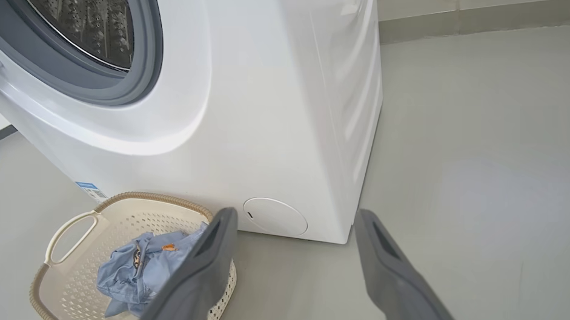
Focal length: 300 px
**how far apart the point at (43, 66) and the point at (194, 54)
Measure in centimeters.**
27.3 centimeters

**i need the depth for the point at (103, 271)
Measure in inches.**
17.1 inches

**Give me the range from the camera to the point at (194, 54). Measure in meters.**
0.302 meters

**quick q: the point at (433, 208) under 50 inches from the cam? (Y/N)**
Y

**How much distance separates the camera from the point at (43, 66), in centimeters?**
41.5 centimeters

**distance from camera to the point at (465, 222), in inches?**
17.4 inches

